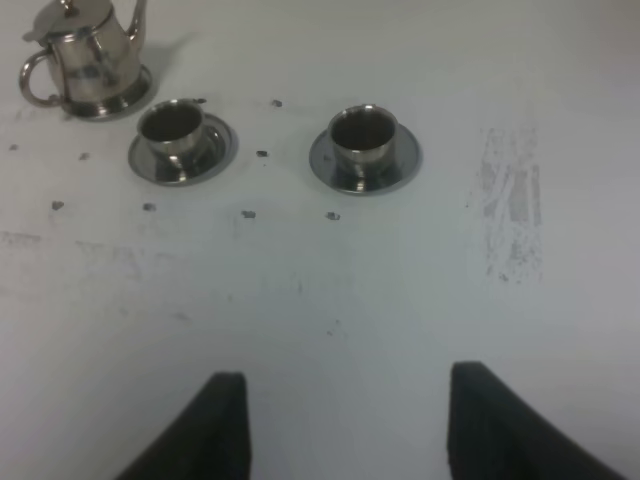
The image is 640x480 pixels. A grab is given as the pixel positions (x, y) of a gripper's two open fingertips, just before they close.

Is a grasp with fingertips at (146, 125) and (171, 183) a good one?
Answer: Yes

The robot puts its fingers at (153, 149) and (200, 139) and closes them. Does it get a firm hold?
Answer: No

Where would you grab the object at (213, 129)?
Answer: [[131, 164], [227, 134]]

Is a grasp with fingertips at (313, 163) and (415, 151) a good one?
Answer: Yes

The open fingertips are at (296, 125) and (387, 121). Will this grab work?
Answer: No

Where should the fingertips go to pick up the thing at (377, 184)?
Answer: [[317, 158], [414, 152]]

